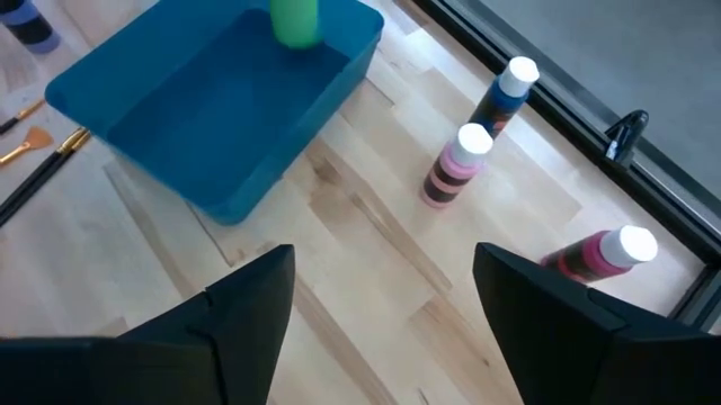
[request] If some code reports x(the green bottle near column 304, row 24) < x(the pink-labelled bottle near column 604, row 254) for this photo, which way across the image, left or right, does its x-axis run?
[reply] right
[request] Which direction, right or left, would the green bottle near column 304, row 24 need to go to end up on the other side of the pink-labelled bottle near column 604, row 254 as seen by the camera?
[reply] right
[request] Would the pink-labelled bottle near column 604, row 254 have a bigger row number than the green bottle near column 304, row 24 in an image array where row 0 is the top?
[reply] yes
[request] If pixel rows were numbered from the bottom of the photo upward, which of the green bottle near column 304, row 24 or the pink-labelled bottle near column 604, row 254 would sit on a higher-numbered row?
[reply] the green bottle
